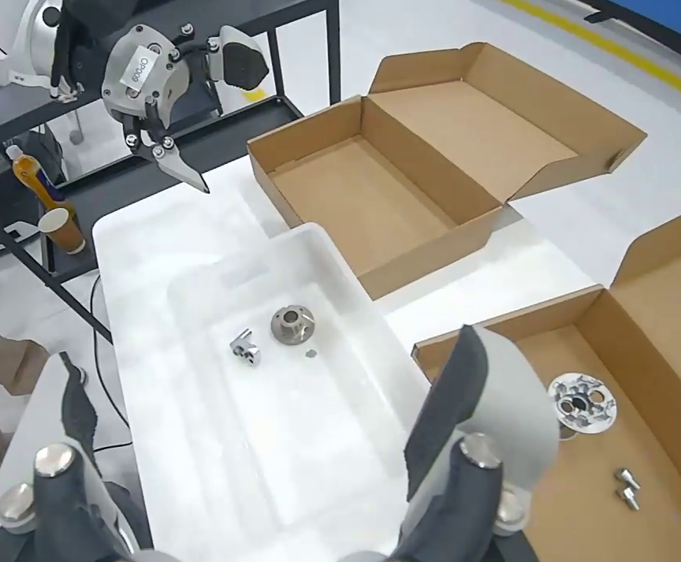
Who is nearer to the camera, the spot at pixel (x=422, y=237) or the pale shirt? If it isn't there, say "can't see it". can't see it
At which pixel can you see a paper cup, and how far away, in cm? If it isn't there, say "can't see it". (x=58, y=225), 84 centimetres
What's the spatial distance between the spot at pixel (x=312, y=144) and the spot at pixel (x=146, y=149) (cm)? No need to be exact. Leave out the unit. 37
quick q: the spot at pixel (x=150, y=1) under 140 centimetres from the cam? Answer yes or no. Yes.
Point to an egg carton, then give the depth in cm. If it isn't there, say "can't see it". can't see it
